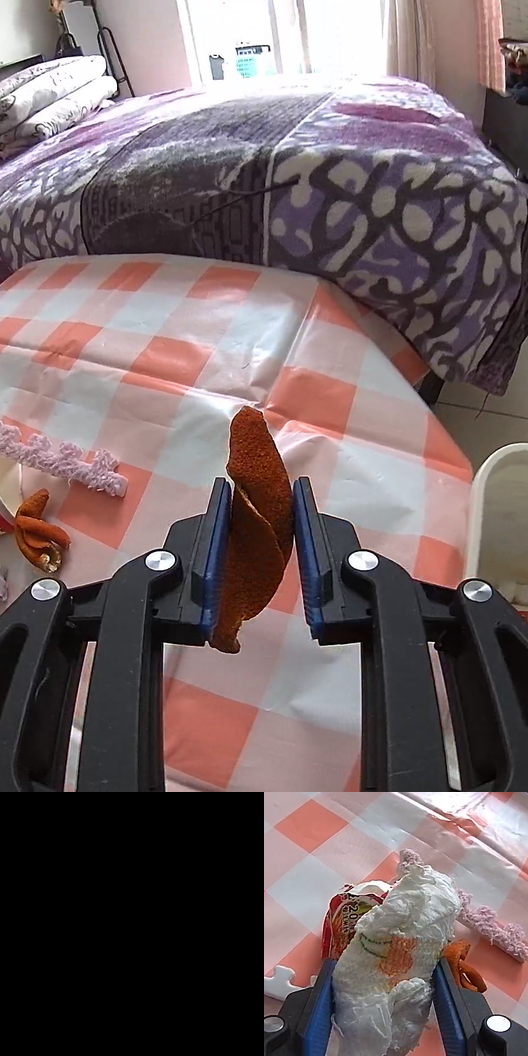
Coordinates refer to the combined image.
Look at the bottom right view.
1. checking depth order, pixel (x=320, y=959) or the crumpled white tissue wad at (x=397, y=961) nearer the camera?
The crumpled white tissue wad at (x=397, y=961)
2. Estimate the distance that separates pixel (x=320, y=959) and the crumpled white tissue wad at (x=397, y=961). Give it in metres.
~0.14 metres
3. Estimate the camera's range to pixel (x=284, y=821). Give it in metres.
~0.29 metres
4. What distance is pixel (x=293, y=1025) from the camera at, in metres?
~0.08 metres
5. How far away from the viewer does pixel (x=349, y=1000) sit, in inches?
~4 inches
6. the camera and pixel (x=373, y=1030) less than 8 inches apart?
Yes
